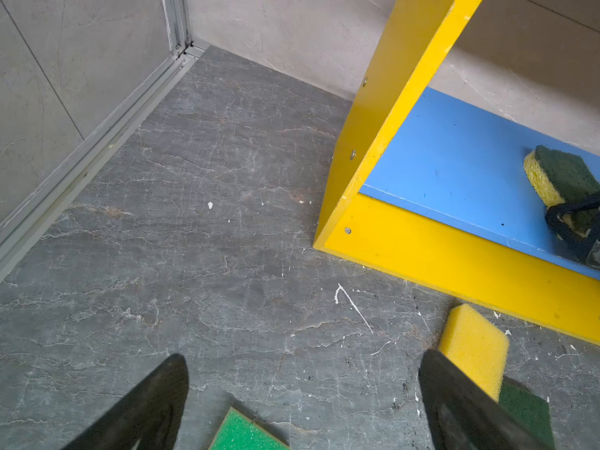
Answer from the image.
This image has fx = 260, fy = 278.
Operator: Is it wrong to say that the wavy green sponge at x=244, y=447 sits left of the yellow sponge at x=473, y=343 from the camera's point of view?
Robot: no
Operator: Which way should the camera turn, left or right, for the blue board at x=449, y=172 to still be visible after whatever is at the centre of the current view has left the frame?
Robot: right
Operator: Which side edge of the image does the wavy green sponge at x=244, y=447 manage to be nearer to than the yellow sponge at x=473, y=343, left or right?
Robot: left
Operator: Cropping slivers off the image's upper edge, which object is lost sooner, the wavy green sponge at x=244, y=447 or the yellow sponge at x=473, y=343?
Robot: the yellow sponge
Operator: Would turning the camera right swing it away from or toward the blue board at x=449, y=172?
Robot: toward
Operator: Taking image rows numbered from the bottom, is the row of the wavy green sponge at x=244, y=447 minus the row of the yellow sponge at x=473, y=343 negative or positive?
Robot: negative
